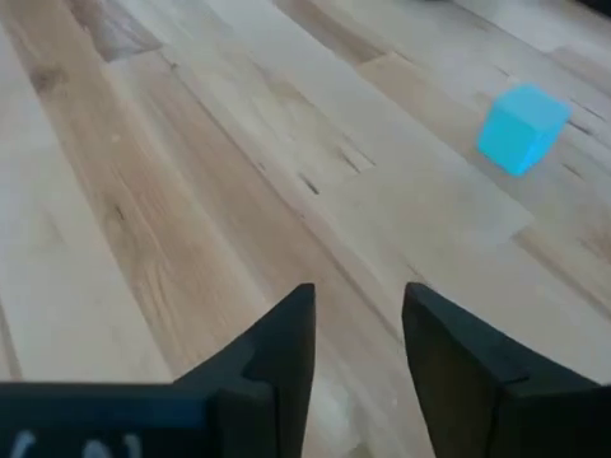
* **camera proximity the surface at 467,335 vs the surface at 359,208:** surface at 467,335
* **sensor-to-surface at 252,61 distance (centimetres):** 27
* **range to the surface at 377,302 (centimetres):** 17
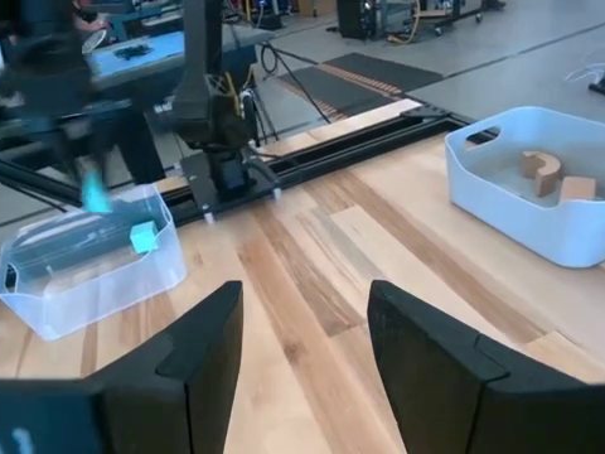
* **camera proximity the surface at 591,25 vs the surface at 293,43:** surface at 591,25
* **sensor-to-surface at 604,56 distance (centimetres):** 320
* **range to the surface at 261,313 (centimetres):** 42
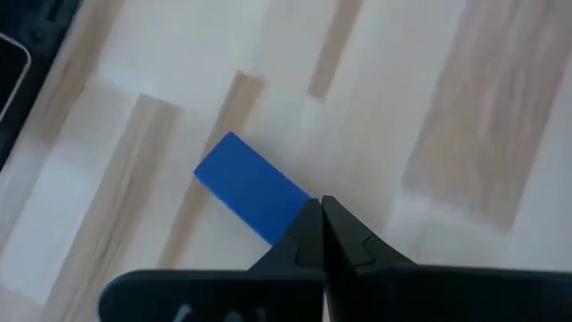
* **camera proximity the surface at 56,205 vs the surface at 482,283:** surface at 482,283
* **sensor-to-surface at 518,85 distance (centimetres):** 10
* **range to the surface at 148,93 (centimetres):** 11
